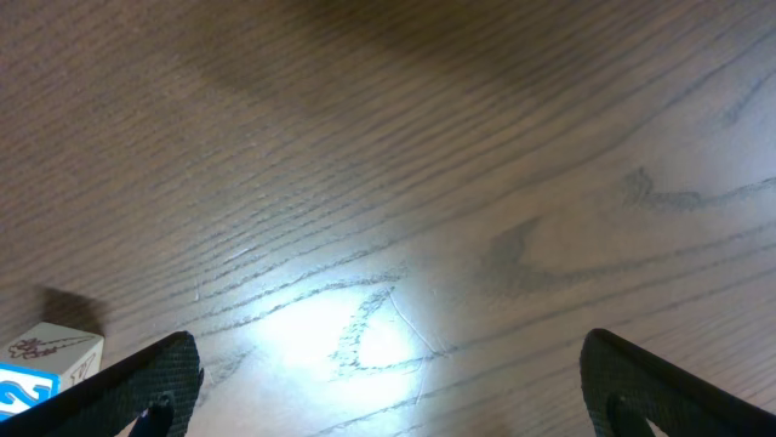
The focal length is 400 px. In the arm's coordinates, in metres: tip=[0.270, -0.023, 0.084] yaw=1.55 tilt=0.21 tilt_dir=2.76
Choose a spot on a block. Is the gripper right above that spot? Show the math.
Block: pixel (52, 357)
Going straight down, the gripper lands at: (370, 243)
Gap right in the picture ~ -0.140 m
Gap up in the picture ~ -0.043 m
Picture right, in the arm's axes = (cos(yaw), sin(yaw)) = (cos(1.55), sin(1.55)) = (0.021, 1.000)
Picture up, in the arm's axes = (-sin(yaw), cos(yaw)) = (-1.000, 0.021)
Move = gap right * picture right + gap up * picture up = -0.140 * (0.021, 1.000) + (-0.043) * (-1.000, 0.021) = (0.040, -0.141) m
Goal = tip + move = (0.270, -0.023) + (0.040, -0.141) = (0.310, -0.164) m
Distance to move = sqrt(0.040**2 + (-0.141)**2) = 0.147 m
Lined up (within 0.02 m)? 0.147 >= 0.02, so no
